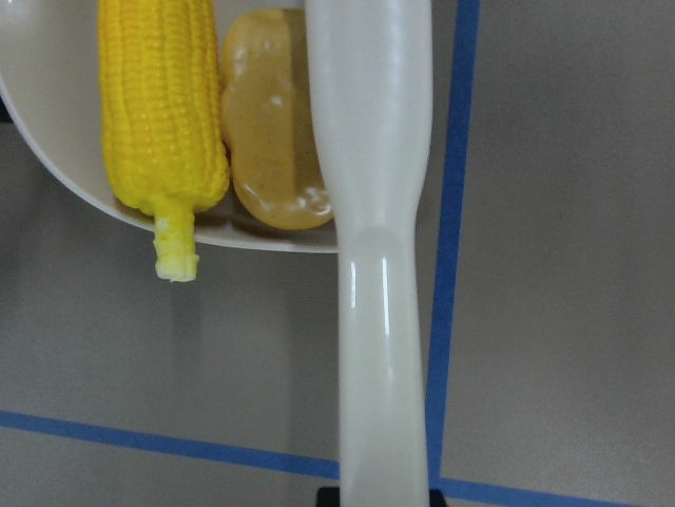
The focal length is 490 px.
(1) What depth would a depth sensor at the camera report for pixel (640, 269) (cm)? Just the number.
Solution: 22.0
(2) distance from camera to pixel (586, 367) (cm)? Just the number.
Solution: 22.9
(3) How much distance lies between pixel (640, 269) and pixel (30, 388), point to point (cm)? Just the number.
Solution: 33.5
(4) Camera distance of pixel (243, 416) (cm)? Just the number.
Solution: 26.4
(5) How far away from the viewer does pixel (570, 18) sit (cm)? Just the number.
Solution: 21.4
